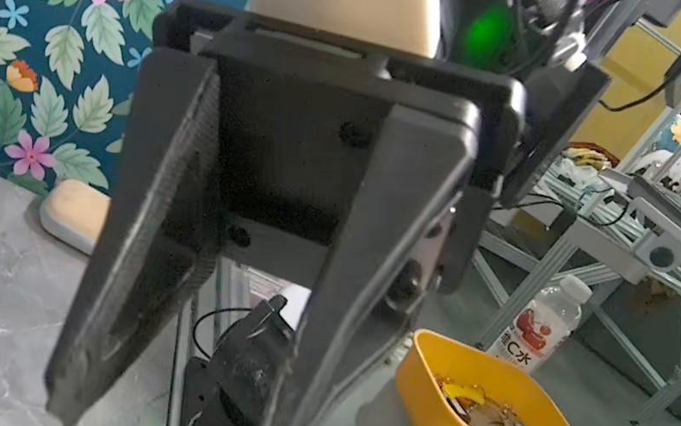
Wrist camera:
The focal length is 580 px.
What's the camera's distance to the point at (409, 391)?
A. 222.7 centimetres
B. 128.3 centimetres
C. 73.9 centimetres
C
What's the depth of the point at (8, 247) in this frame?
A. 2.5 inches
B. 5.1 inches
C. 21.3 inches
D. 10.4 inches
C
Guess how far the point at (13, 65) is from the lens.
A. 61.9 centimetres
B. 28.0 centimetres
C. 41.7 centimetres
A
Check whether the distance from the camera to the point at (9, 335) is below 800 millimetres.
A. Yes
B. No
A
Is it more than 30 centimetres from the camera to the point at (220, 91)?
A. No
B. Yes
A
